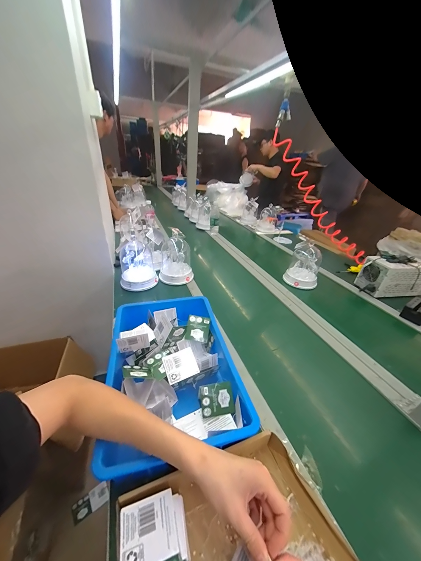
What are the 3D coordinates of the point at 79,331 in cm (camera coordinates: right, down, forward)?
(-66.3, 25.8, 106.5)

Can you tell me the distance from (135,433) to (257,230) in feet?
5.356

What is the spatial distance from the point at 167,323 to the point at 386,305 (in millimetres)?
904

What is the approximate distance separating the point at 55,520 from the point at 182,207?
2.133m

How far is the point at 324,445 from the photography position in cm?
44.7

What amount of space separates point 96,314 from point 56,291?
206 millimetres

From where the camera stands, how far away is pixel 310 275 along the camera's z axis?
977 millimetres

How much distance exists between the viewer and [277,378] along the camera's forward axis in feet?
1.862

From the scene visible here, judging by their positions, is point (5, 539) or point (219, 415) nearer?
point (219, 415)

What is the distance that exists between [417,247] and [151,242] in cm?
130.2

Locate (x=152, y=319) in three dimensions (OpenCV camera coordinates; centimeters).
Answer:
(-17.4, 11.6, 62.5)

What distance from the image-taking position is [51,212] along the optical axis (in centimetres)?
85.7

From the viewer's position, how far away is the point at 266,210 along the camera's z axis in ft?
5.457

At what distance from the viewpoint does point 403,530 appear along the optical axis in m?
0.565

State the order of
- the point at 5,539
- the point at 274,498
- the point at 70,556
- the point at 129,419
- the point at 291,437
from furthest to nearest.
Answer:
the point at 70,556 > the point at 5,539 > the point at 291,437 > the point at 129,419 > the point at 274,498

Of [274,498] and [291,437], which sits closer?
[274,498]

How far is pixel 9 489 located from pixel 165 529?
0.197m

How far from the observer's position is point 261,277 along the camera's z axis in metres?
1.061

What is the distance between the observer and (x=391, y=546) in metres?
0.560

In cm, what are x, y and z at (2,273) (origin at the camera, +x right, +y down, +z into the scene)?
(-88.1, -3.0, 88.8)

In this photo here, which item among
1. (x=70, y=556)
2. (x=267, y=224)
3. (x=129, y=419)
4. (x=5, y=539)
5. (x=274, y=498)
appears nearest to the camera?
(x=274, y=498)

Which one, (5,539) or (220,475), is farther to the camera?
(5,539)

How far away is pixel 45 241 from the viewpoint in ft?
2.963
